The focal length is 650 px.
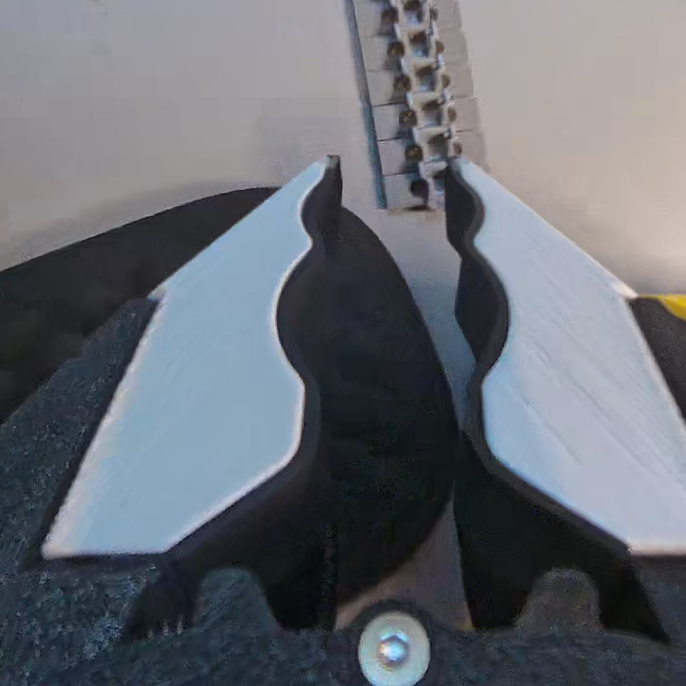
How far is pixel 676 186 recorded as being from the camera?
228 mm

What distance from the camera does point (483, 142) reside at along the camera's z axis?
0.218 m

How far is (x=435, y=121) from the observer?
215 millimetres

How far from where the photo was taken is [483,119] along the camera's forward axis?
217 mm

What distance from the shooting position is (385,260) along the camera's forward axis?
20.5 centimetres

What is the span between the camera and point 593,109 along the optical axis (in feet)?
0.729
